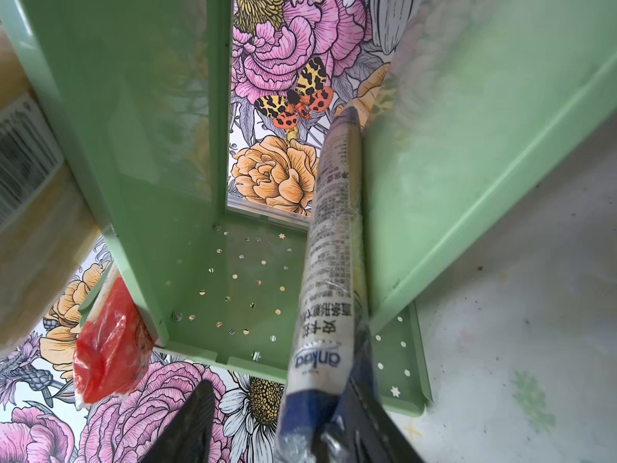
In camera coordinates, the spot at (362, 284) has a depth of 15.2 cm.
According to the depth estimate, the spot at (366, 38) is 41.3 cm from the camera.
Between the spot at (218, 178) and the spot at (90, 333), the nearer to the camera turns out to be the spot at (90, 333).
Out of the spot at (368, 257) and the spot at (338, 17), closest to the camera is the spot at (368, 257).
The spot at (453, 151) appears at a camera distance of 11.2 cm.
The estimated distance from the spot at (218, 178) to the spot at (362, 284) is 23.9 cm.
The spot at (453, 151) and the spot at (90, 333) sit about 23.4 cm from each other.
